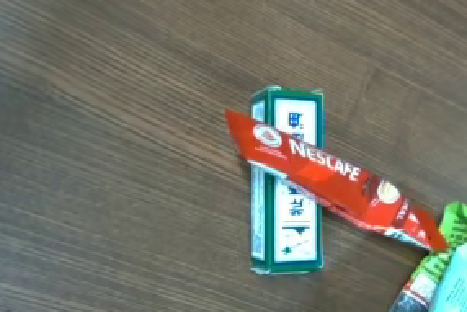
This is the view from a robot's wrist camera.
The breadth of the red sachet seen at (345, 188) is about 25 mm.
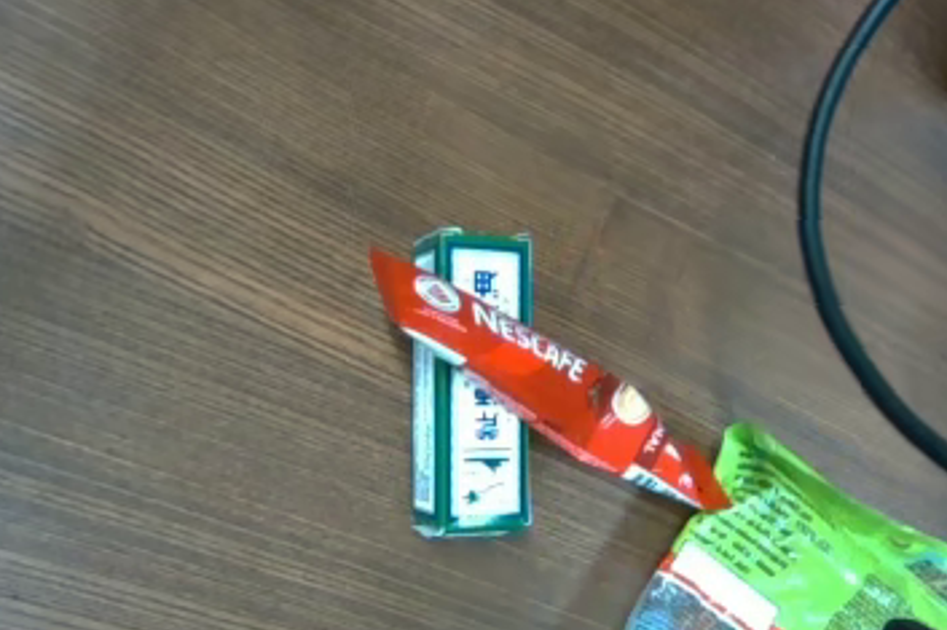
The breadth of the red coffee stick sachet seen at (572, 400) is about 26 mm.
